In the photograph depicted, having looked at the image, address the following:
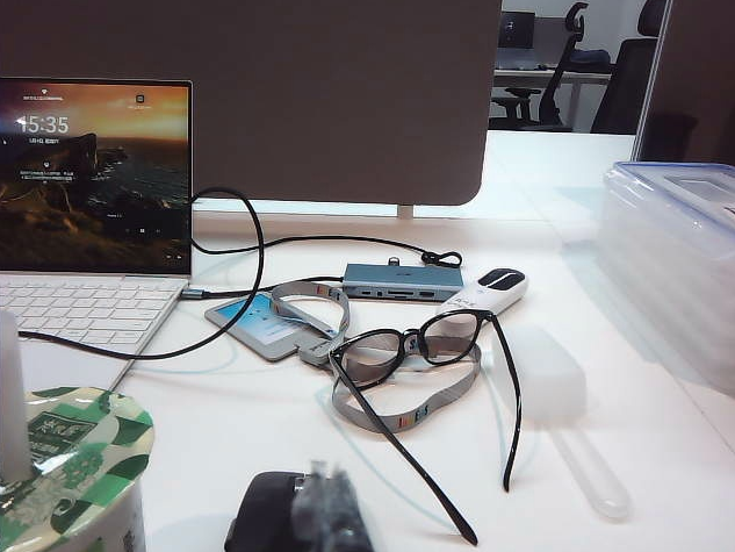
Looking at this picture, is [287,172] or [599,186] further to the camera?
[599,186]

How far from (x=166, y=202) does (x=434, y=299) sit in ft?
0.943

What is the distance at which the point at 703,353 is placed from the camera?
41.7cm

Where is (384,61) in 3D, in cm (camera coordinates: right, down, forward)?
(2.2, -26.5, 65.1)

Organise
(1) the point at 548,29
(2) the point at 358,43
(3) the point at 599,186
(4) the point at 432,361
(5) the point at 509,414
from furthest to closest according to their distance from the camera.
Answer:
(1) the point at 548,29 → (3) the point at 599,186 → (2) the point at 358,43 → (4) the point at 432,361 → (5) the point at 509,414

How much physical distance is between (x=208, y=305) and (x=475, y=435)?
0.924 feet

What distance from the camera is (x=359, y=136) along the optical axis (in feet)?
2.267

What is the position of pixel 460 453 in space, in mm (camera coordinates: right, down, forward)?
(59, 112, 335)

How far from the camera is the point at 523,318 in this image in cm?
49.4

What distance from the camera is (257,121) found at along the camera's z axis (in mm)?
687

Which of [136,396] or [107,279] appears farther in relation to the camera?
[107,279]

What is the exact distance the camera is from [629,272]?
538 millimetres

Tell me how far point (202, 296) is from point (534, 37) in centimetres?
400.9

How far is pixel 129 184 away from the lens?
1.765ft

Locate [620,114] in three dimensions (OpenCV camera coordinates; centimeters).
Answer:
(107.2, -68.4, 223.1)

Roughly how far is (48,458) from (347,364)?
0.222m

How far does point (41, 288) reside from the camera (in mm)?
508

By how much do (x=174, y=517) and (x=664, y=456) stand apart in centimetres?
29.8

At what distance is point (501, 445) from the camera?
34.2cm

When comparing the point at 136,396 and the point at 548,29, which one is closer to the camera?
the point at 136,396

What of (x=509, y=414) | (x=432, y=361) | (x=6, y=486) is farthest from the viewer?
(x=432, y=361)

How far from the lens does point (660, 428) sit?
1.182 ft

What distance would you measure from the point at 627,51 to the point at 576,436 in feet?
7.591
